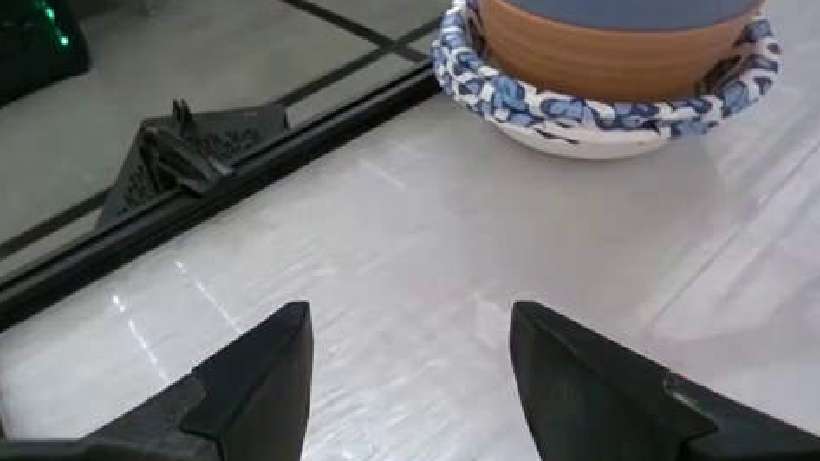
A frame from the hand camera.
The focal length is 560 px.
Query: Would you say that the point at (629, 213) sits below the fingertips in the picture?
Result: No.
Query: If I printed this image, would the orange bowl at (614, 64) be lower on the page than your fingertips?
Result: No.
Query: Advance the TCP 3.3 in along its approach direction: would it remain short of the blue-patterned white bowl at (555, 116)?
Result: Yes.
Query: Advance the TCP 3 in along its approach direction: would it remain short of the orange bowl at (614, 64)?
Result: Yes.
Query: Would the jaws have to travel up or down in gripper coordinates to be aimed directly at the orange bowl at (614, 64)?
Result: Up.
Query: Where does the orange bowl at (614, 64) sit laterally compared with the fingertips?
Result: 107 mm right.
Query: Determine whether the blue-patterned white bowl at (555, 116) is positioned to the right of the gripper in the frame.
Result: Yes.
